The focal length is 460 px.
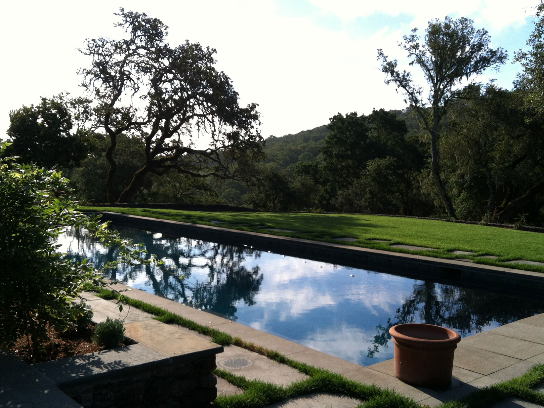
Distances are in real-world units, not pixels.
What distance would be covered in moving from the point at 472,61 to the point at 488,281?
50.2 feet

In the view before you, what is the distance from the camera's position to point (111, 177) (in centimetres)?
2398

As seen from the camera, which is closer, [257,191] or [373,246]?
[373,246]

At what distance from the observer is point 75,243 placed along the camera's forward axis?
40.2 feet

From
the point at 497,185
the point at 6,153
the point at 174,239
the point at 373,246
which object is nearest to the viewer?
the point at 373,246

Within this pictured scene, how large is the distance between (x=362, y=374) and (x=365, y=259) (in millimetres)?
6178

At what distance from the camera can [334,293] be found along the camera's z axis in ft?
25.1

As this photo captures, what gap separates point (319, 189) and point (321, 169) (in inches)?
99.1

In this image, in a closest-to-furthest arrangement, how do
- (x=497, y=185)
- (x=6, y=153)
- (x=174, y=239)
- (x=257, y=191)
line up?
(x=174, y=239), (x=6, y=153), (x=497, y=185), (x=257, y=191)

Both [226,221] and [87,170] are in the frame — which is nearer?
[226,221]

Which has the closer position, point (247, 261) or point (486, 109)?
point (247, 261)

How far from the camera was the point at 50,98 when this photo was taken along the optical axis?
67.1ft

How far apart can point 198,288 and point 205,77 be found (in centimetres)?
1526

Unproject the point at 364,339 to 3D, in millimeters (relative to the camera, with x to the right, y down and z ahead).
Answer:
(1127, 1655, 5649)

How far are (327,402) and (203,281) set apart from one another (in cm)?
575

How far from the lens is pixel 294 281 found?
844cm

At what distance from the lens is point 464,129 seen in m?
20.4

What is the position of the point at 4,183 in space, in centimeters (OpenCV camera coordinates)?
(-180, -14, 311)

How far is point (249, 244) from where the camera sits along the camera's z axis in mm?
12028

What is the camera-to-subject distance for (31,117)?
19.6m

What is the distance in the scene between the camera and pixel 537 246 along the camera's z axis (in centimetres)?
1032

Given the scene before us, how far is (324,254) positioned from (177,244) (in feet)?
13.8

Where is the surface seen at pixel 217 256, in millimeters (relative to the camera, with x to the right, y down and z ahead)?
(-1309, 1243, 11031)
